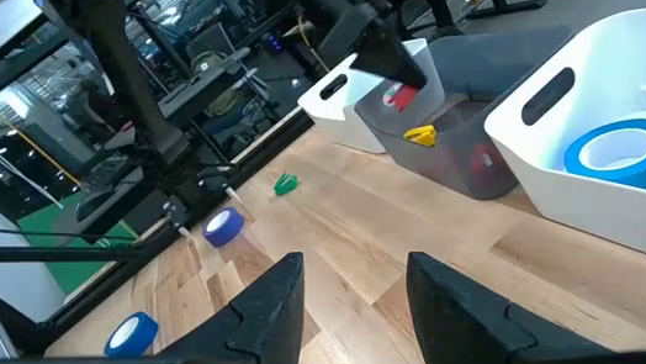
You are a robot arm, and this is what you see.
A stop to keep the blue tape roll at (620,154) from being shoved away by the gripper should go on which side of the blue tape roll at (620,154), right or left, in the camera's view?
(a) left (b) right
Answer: b
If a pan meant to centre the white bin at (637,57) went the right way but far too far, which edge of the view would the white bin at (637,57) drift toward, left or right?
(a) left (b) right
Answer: a
